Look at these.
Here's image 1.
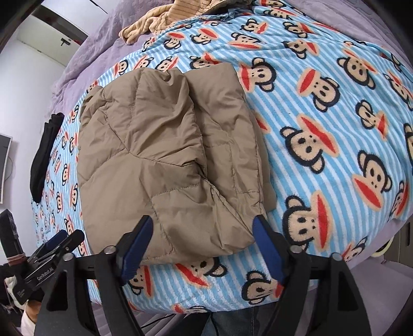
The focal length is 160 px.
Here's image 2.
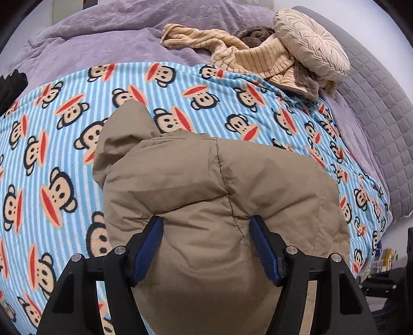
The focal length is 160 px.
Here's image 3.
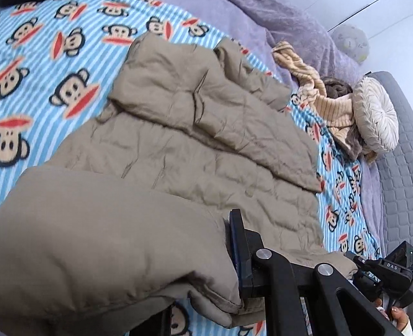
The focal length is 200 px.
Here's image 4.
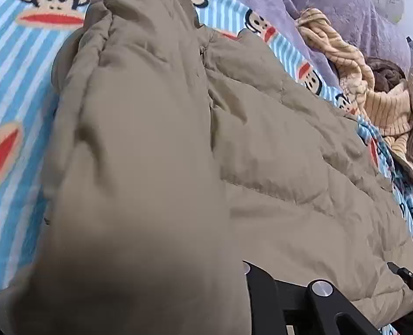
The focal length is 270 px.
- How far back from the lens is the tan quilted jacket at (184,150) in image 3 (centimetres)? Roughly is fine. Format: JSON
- {"answer_cm": 29}
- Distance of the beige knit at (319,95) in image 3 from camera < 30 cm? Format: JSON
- {"answer": false}
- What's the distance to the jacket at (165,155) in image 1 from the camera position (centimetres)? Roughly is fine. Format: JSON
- {"answer_cm": 16}
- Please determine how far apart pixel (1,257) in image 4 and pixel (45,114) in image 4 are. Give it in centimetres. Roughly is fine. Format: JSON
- {"answer_cm": 11}
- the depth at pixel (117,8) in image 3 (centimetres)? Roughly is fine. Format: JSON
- {"answer_cm": 32}
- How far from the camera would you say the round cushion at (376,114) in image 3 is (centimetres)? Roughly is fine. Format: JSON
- {"answer_cm": 59}
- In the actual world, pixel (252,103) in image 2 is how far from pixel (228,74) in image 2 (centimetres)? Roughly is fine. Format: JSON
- {"answer_cm": 10}
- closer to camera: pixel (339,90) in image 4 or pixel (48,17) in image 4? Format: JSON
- {"answer": "pixel (48,17) in image 4"}
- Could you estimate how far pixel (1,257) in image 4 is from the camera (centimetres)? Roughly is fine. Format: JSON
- {"answer_cm": 12}
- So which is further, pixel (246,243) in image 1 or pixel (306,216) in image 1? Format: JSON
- {"answer": "pixel (306,216) in image 1"}
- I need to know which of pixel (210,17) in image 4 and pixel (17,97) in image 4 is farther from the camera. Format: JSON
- {"answer": "pixel (210,17) in image 4"}
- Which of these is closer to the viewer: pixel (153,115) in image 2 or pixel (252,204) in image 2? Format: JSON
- {"answer": "pixel (252,204) in image 2"}
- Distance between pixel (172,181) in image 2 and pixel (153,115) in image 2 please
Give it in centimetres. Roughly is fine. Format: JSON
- {"answer_cm": 22}
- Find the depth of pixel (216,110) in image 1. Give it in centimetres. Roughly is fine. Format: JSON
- {"answer_cm": 18}
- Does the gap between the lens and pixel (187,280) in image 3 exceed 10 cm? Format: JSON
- {"answer": false}
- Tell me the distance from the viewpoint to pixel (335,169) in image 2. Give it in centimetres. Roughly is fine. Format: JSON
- {"answer_cm": 35}
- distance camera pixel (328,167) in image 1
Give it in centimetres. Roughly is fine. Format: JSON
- {"answer_cm": 16}
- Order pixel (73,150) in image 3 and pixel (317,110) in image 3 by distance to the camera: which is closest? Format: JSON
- {"answer": "pixel (73,150) in image 3"}
